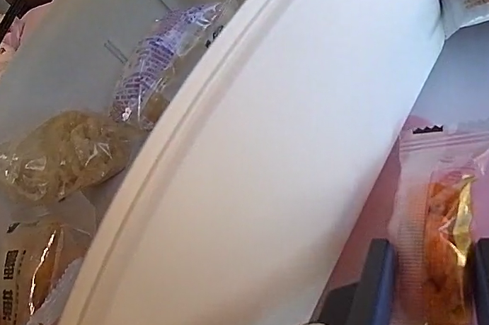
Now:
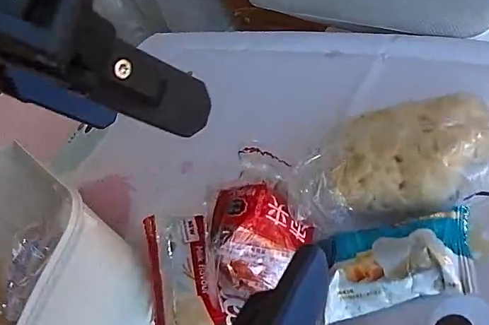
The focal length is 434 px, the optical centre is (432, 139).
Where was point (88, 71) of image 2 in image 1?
moved
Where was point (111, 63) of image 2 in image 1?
moved
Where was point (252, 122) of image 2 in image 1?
out of view
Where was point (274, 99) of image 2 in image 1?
out of view
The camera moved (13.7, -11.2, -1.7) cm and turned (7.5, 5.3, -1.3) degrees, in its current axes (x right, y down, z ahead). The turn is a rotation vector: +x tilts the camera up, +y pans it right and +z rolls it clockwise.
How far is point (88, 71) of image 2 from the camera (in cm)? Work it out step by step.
In image 1: it moved, so can't triangulate
Estimated depth: about 8.2 cm
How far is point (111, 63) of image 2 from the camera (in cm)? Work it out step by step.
In image 1: it moved, so can't triangulate
Estimated depth: about 8.8 cm
